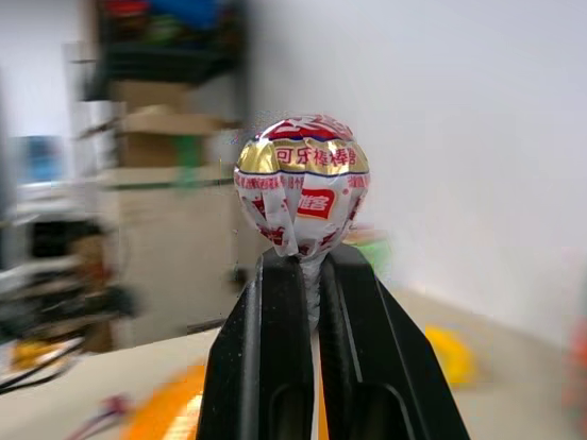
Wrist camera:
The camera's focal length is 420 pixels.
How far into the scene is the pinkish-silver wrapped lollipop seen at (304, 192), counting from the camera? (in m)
0.078 meters

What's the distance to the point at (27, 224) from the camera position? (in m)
0.336 meters

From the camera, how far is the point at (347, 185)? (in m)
0.080 meters

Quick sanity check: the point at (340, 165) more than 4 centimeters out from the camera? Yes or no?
Yes

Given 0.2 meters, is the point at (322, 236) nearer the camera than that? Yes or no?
Yes

